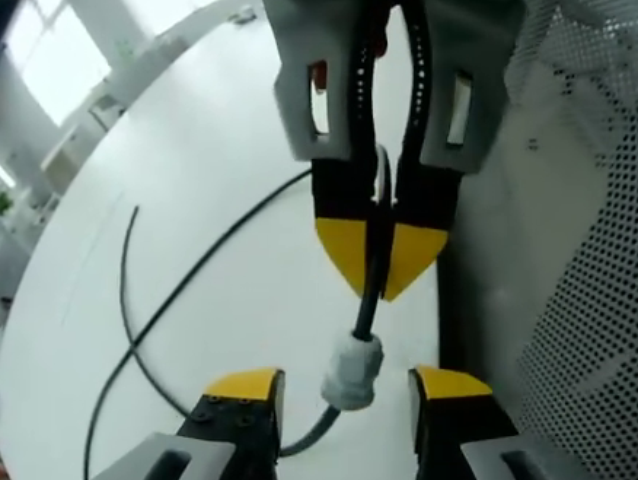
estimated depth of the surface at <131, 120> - 91.7 centimeters
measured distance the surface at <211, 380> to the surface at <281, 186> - 20.7 centimeters
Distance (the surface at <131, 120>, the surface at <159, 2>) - 191.4 centimeters
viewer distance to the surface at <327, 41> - 8.2 centimeters
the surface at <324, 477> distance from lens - 15.9 centimeters
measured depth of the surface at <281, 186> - 32.8 centimeters
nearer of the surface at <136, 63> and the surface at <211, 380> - The surface at <211, 380>
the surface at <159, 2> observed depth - 177.0 centimeters
